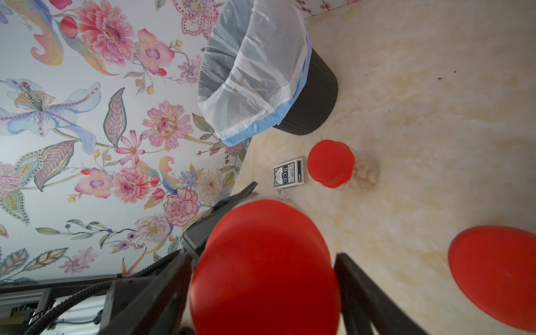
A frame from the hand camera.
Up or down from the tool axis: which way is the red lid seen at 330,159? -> Down
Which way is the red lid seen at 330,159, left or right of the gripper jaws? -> Right
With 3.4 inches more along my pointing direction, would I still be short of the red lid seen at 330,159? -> Yes
